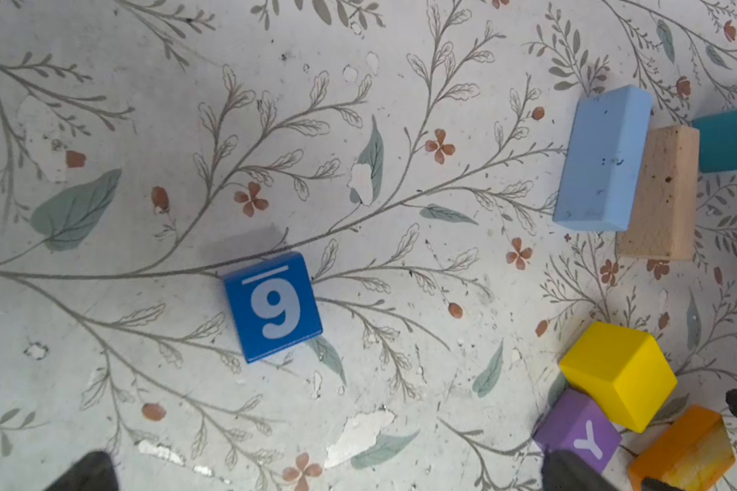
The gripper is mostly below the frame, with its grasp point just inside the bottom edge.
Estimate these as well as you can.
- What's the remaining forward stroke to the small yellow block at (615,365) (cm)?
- Around 8.8 cm forward.
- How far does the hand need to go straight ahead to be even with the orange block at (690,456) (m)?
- 0.091 m in the pointing direction.
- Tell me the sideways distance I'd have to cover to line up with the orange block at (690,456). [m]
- Just about 0.184 m to the right.
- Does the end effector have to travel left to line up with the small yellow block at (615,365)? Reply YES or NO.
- NO
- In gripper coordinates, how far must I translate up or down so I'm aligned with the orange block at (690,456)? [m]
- You'd move 0.116 m down.
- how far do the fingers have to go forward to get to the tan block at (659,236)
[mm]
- 124 mm along the approach axis.
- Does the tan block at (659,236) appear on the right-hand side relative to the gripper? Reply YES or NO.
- YES
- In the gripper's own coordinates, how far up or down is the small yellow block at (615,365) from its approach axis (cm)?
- Move the gripper 5.5 cm down.
